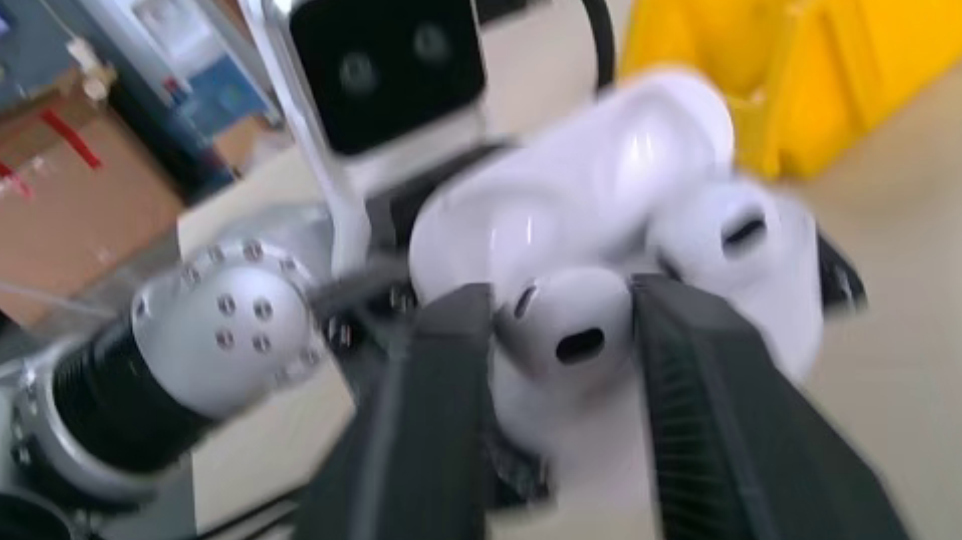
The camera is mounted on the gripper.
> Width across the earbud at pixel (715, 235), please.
Probably around 0.019 m.
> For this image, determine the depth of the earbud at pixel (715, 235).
0.112 m or so.
